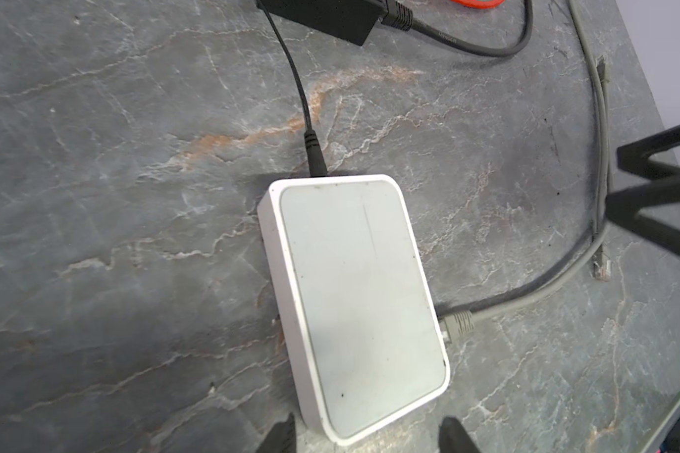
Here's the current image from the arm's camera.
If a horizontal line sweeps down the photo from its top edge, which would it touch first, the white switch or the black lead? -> The black lead.
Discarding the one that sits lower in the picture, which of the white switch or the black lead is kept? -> The black lead.
